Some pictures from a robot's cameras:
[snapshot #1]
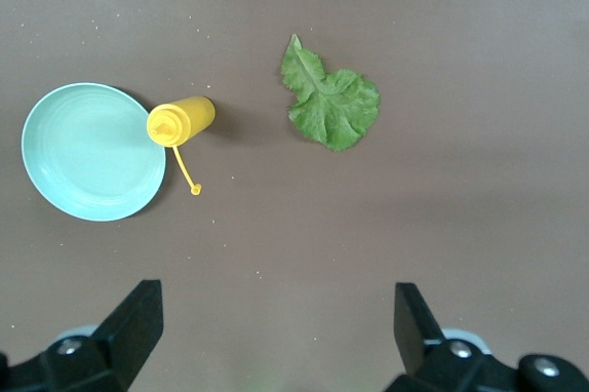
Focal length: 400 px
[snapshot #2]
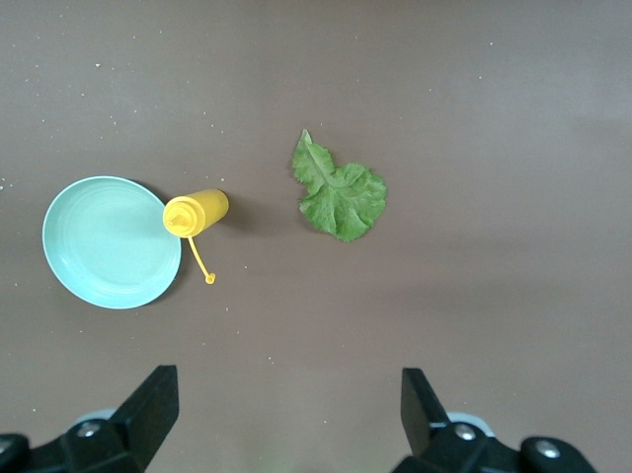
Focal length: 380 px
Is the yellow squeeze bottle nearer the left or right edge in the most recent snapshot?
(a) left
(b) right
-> (a) left
